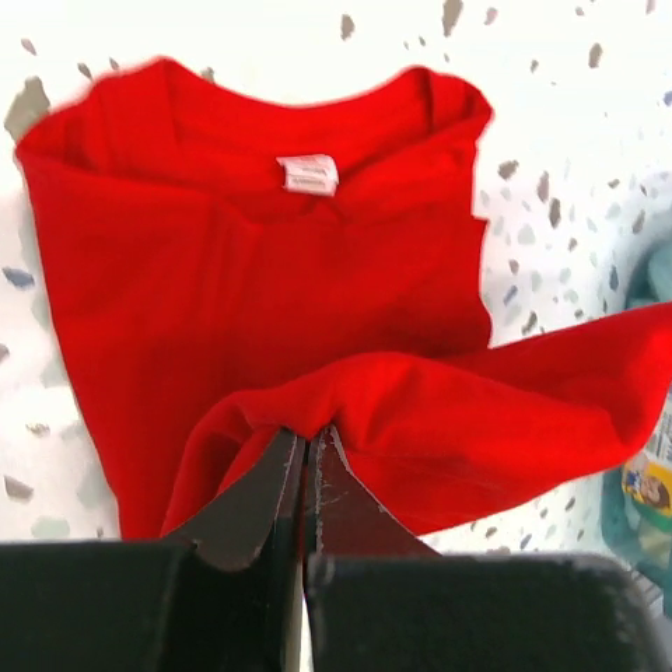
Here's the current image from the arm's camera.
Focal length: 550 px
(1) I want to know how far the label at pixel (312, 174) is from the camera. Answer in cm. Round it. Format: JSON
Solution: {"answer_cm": 26}
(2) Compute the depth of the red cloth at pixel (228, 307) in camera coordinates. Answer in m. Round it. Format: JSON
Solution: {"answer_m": 0.26}
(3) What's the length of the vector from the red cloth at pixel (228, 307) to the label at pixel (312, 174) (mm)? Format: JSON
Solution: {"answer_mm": 75}
